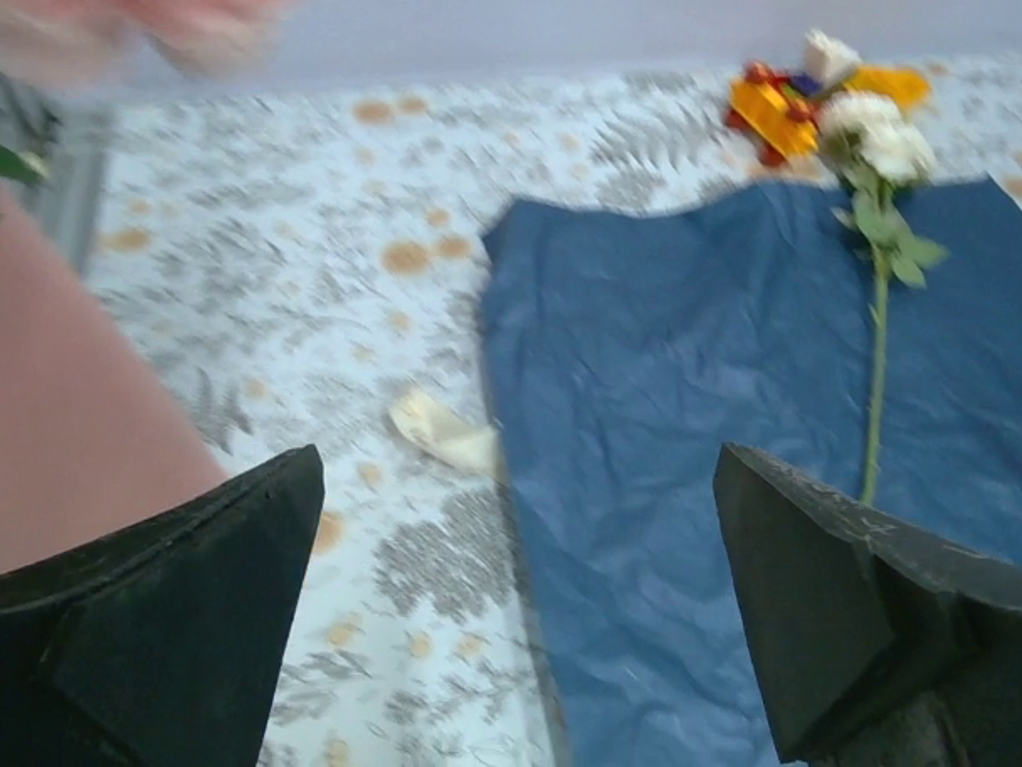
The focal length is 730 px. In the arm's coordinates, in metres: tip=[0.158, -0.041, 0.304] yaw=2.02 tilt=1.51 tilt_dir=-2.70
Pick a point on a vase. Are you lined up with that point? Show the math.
Vase: pixel (0, 426)
Where the gripper would land if it went straight down: (475, 734)
Error right in the image ≈ -0.169 m
Error up in the image ≈ 0.056 m
Image right, in the arm's axes = (cos(yaw), sin(yaw)) = (cos(2.02), sin(2.02)) = (-0.434, 0.901)
Image up, in the arm's axes = (-sin(yaw), cos(yaw)) = (-0.901, -0.434)
Move = error right × image right + error up × image up = -0.169 × (-0.434, 0.901) + 0.056 × (-0.901, -0.434) = (0.023, -0.177) m
Goal = tip + move = (0.158, -0.041) + (0.023, -0.177) = (0.181, -0.218) m
Distance to move = √(0.023² + (-0.177)²) = 0.178 m
Lined up (within 0.02 m)? 0.178 ≥ 0.02, so no
